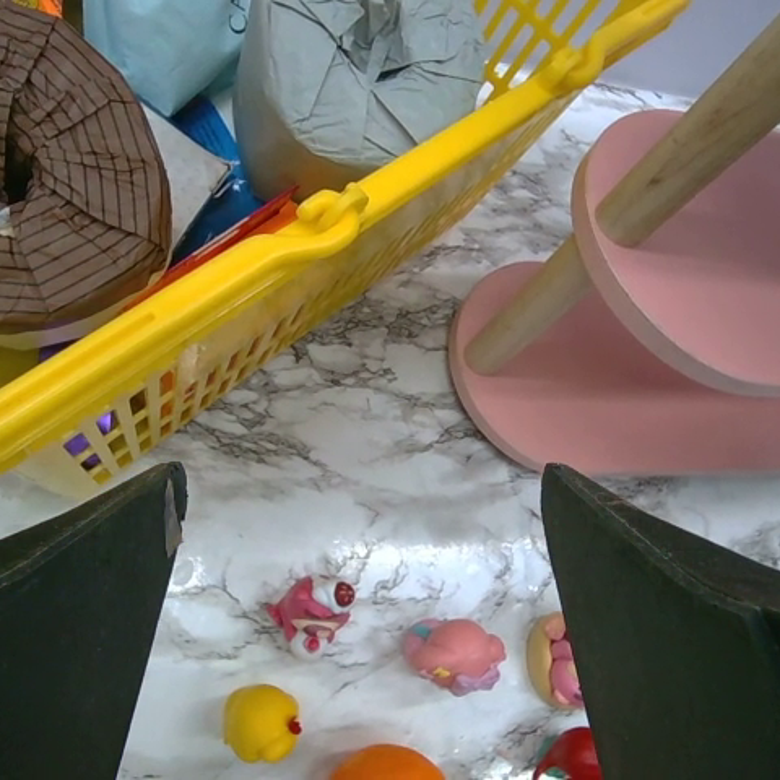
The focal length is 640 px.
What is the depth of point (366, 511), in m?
0.43
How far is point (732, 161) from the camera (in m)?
0.27
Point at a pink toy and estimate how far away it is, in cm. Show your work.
Pixel: (454, 654)
Edges: (414, 627), (498, 680)
Size in the image = √((498 - 414)² + (680 - 627)²) = 99 px
Real size ≈ 5.8 cm
Depth = focal length × real size / size in the image = 640 × 5.8 / 99 = 37.5 cm
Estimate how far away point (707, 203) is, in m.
0.36
